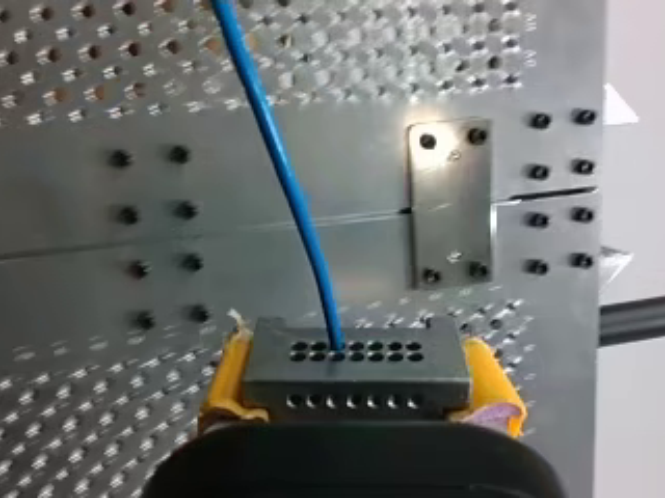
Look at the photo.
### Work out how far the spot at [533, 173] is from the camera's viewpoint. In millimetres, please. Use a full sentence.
From the viewpoint of this photo, the spot at [533, 173] is 384 millimeters away.

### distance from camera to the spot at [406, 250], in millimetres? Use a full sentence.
From the lens, the spot at [406, 250] is about 379 millimeters away.

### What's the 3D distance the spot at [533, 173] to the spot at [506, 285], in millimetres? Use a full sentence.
From the spot at [533, 173] to the spot at [506, 285] it is 72 millimeters.

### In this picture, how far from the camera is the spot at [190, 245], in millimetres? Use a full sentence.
From the lens, the spot at [190, 245] is about 356 millimeters away.

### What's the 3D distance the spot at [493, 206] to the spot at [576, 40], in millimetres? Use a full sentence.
From the spot at [493, 206] to the spot at [576, 40] it is 108 millimeters.

